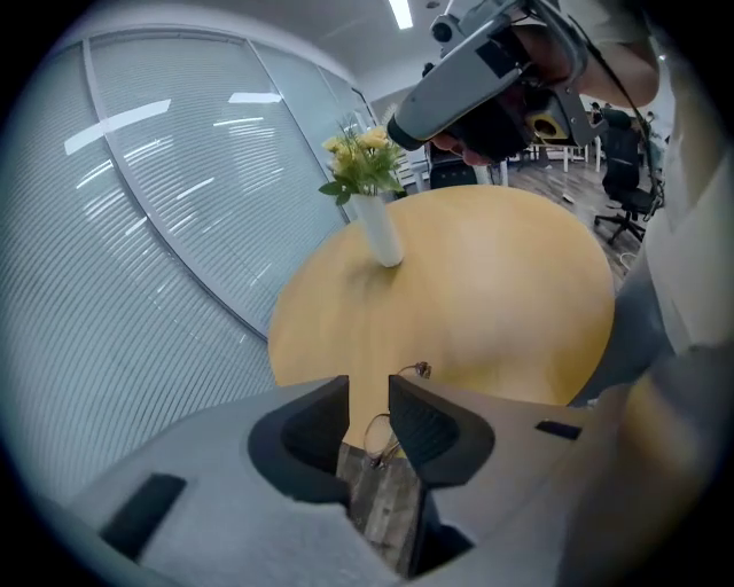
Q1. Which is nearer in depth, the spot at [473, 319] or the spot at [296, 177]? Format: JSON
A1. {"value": "spot at [473, 319]"}

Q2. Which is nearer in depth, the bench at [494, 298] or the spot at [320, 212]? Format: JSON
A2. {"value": "bench at [494, 298]"}

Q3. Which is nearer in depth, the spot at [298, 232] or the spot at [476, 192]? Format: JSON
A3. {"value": "spot at [476, 192]"}

